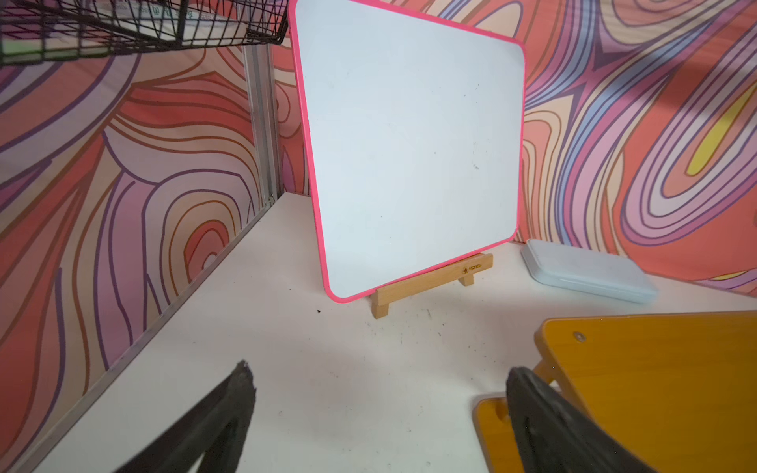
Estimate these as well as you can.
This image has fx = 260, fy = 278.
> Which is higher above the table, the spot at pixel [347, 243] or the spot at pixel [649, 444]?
The spot at pixel [649, 444]
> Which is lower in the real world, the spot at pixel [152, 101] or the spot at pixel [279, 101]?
The spot at pixel [279, 101]
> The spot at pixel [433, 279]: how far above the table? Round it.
5 cm
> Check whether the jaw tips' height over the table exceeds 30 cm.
No
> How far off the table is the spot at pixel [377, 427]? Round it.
0 cm
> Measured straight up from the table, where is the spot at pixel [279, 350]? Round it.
0 cm
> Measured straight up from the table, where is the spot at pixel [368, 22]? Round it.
29 cm
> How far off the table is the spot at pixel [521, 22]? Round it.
32 cm
